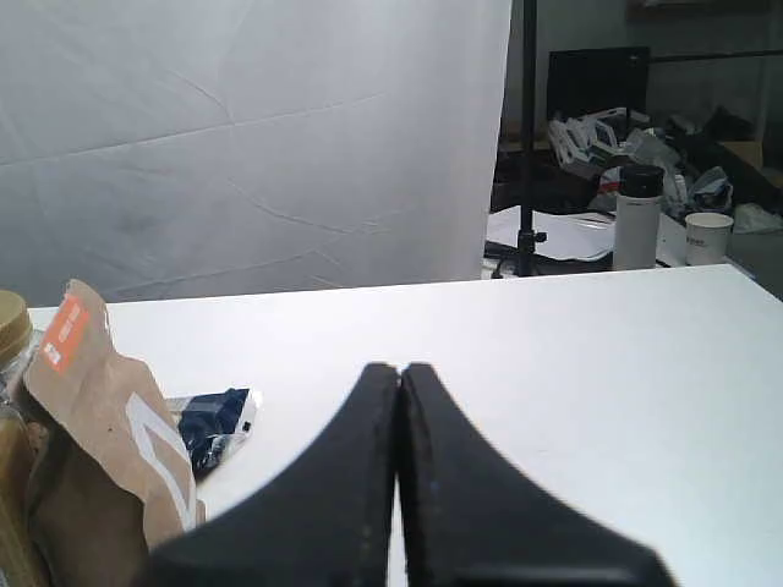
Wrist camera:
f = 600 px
If a hook dragged the dark blue packet at <215, 421> horizontally until it lined up with the picture's centre, would it move right or left?
[A] right
[B] left
=> [A]
If the camera image were mistakenly flipped horizontally, would the dark blue packet at <215, 421> appear to the right or left of the gripper?
[A] right
[B] left
=> [A]
